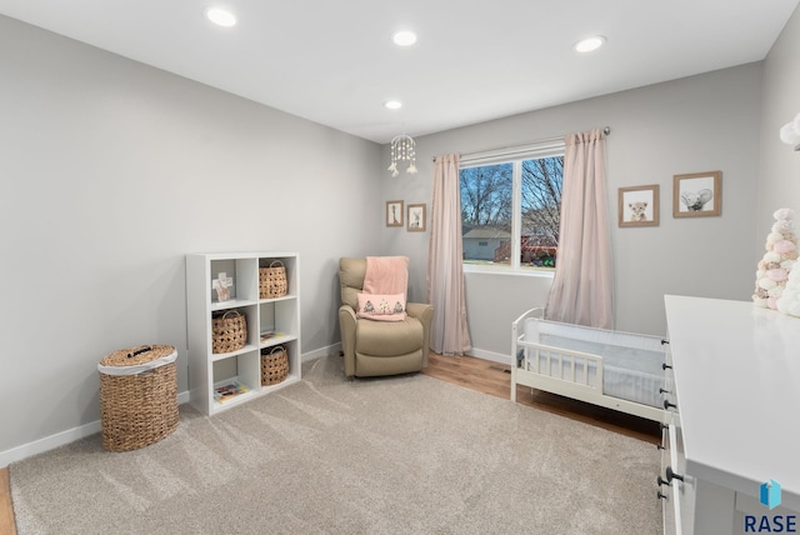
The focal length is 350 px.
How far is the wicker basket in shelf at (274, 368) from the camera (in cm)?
296.9
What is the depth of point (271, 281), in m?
2.98
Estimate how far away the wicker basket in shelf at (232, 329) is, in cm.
268.6
